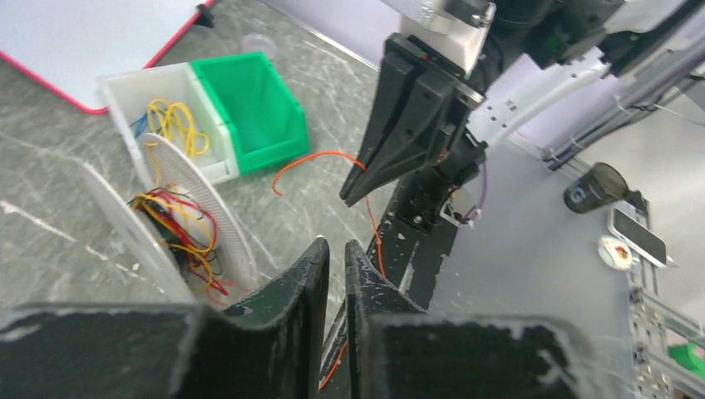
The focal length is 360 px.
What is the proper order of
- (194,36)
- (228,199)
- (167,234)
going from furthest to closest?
(194,36), (228,199), (167,234)

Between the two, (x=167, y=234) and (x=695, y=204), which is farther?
(x=695, y=204)

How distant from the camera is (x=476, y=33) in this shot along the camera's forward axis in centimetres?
21.4

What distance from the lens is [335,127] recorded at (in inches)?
26.17

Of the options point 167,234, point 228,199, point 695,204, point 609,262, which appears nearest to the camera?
point 167,234

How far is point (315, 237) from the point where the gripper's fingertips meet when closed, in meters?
0.397

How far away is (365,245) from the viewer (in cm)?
56.1

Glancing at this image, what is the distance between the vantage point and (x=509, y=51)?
0.916 ft

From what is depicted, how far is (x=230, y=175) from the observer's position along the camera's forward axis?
51.0cm

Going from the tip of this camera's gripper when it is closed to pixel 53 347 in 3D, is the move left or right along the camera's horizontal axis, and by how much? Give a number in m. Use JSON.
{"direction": "left", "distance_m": 0.021}

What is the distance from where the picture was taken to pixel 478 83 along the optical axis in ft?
0.826

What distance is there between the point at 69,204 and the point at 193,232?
233 millimetres

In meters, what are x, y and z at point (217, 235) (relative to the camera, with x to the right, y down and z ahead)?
(-0.134, 0.034, 0.357)

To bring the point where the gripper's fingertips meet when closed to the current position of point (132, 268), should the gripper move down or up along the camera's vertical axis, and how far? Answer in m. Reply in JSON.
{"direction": "down", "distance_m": 0.066}

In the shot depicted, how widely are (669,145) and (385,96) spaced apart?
952 millimetres

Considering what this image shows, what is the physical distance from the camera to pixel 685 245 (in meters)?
1.023

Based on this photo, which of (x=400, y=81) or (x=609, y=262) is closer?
(x=400, y=81)

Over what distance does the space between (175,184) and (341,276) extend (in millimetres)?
259

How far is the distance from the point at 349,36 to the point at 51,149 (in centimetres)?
61.3

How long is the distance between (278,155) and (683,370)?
80.6 centimetres

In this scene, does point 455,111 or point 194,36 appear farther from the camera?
point 194,36

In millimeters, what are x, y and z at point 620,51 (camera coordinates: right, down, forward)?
(343, -192, 452)

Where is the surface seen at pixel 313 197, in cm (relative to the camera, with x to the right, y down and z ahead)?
(-6.2, -0.7, 57.5)

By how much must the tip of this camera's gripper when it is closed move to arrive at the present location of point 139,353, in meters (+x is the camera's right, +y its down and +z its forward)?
(-0.013, -0.004, -0.117)

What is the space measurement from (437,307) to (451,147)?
326 mm

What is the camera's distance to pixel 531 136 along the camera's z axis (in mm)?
820

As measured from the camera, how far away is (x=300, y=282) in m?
0.098
